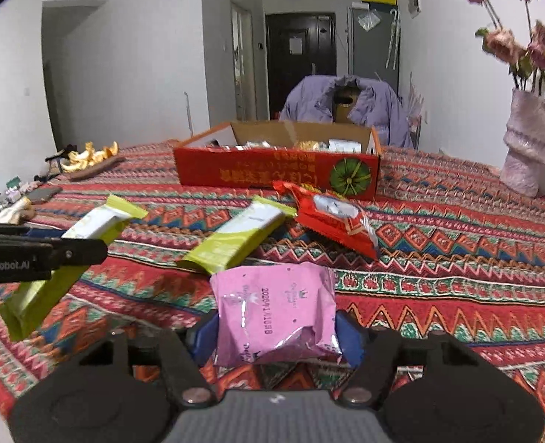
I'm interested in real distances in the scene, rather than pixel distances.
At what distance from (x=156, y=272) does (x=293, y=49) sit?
4880 millimetres

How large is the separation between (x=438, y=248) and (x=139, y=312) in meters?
0.32

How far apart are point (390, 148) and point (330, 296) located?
61.7 cm

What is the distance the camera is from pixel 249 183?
1.388ft

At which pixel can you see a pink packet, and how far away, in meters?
(277,312), 0.130 meters

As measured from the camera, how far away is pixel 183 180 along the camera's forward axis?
0.46 metres

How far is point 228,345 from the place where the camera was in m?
0.12

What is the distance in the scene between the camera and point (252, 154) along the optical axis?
0.39 m

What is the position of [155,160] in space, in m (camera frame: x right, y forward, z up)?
(-0.292, 0.636, 0.158)

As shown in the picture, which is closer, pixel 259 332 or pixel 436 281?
pixel 259 332

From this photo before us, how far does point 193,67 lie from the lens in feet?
8.22

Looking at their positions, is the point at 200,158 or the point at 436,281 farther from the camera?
the point at 200,158

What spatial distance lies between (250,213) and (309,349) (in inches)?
8.35

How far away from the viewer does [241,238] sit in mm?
272

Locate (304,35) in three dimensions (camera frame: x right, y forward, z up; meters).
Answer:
(0.519, 3.887, 3.192)

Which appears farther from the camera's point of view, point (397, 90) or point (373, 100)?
point (397, 90)

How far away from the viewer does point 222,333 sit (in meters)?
0.12

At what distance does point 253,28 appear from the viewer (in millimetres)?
3581
